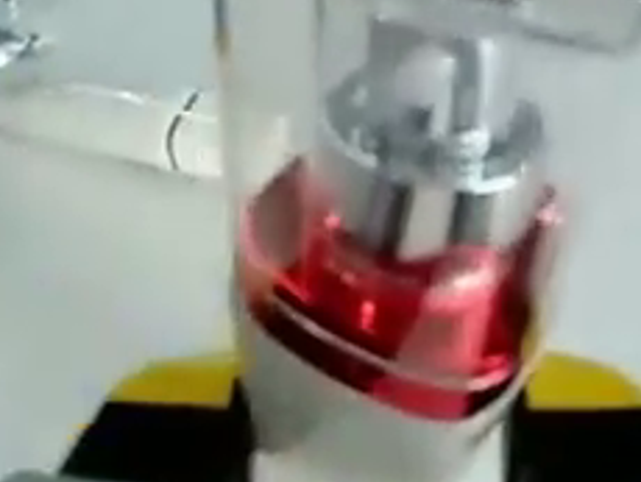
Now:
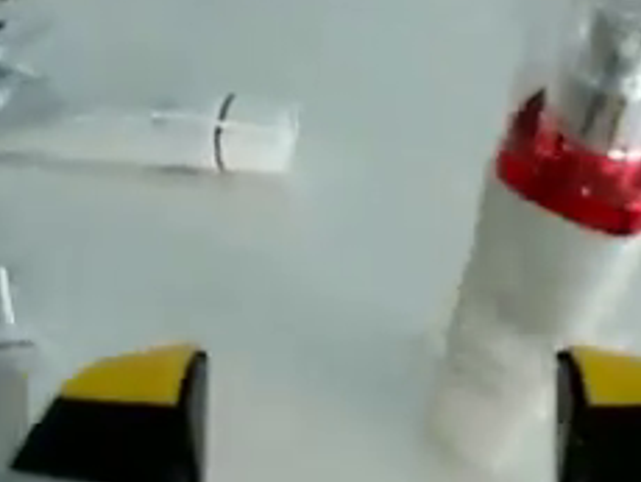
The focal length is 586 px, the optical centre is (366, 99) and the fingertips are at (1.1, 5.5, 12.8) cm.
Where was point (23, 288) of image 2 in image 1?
out of view
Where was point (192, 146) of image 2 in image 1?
[149, 139]
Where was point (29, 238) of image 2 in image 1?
out of view
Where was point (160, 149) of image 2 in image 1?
[120, 138]
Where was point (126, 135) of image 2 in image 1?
[101, 128]
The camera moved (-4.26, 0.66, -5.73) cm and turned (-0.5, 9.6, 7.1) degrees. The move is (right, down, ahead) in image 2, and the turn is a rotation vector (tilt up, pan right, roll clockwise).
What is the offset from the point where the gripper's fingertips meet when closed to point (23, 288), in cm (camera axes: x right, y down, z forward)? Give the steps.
Same point in image 1: out of view, so can't triangulate
Depth ≈ 21.8 cm
Right of the camera ≈ -15.2 cm
Down from the camera ≈ 8.4 cm
Offset = (right, down, depth) − fingertips = (-15.2, 8.4, 21.8) − (1.1, 5.5, 12.8) = (-16.3, 2.9, 9.0) cm
Between the fingers? no
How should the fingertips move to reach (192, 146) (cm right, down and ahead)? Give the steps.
Same point in image 1: (149, 139)
Lens distortion: small
With the camera's turn undone = (149, 139) rotated by (0.5, -9.6, -7.1) degrees = (36, 172)
Disparity in x = 36 − 192 = -156 px
Pixels from centre = 36 − 366 = -330 px
Depth = (focal length × move right − pixels from centre × move ahead) ÷ disparity = (586 × (-4.26) − (-330) × (-5.73)) ÷ (-156) = (-2496.36 − 1890.9) ÷ (-156) = -4387.26 ÷ (-156) = 28.1 cm
Right of the camera ≈ -8.6 cm
Down from the camera ≈ 2.3 cm
Offset = (right, down, depth) − fingertips = (-8.6, 2.3, 28.1) − (1.1, 5.5, 12.8) = (-9.7, -3.2, 15.3) cm
Between the fingers? no
